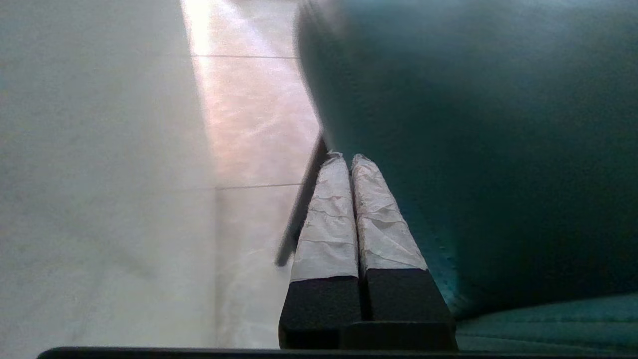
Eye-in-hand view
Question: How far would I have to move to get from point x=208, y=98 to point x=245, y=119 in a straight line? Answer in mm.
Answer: 151 mm.

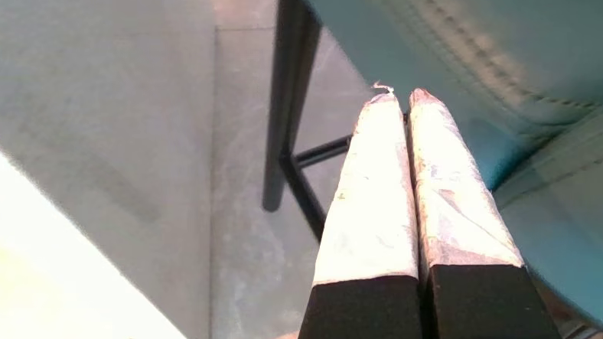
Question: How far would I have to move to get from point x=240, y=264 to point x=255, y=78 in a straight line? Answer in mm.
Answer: 342 mm.

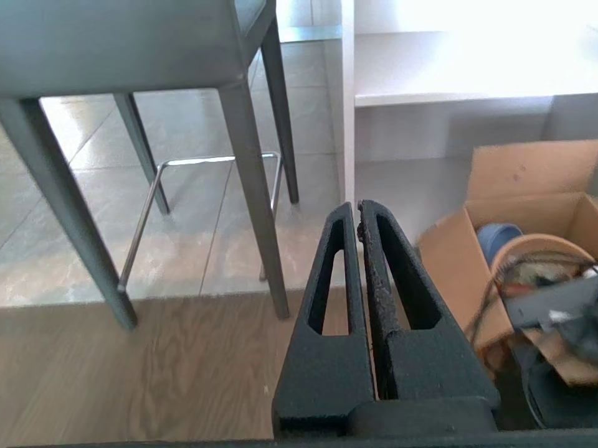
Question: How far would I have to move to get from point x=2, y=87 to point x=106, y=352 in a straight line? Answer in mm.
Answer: 557 mm.

